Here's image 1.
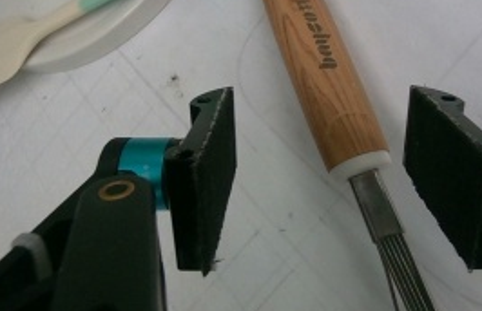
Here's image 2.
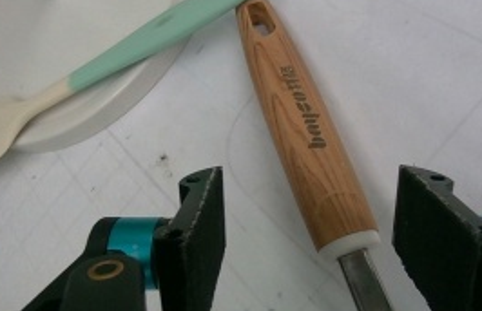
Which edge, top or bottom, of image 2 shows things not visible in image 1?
top
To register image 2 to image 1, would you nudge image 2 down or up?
up
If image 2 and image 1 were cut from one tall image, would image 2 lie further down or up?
up
